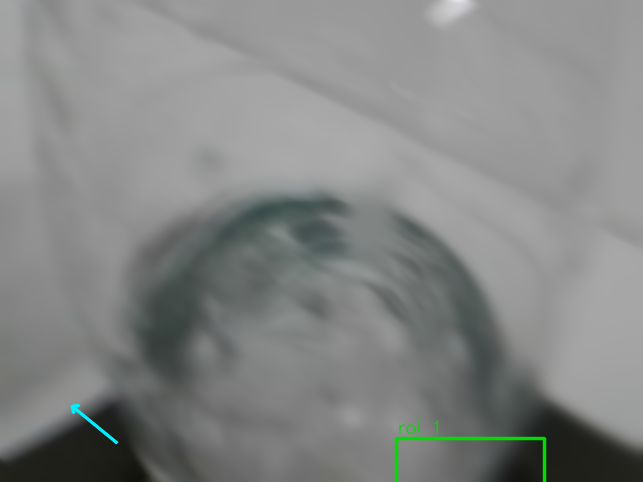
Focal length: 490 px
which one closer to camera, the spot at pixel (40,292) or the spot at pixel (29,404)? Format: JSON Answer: {"result": "spot at pixel (29,404)"}
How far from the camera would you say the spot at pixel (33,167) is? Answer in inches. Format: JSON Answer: {"result_in": 12}
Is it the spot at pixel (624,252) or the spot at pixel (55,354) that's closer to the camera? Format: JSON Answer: {"result": "spot at pixel (55,354)"}
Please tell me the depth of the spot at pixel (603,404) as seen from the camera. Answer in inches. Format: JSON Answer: {"result_in": 11}
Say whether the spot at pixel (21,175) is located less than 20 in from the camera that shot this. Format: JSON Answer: {"result": true}
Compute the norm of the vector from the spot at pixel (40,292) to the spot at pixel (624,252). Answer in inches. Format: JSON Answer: {"result_in": 15}
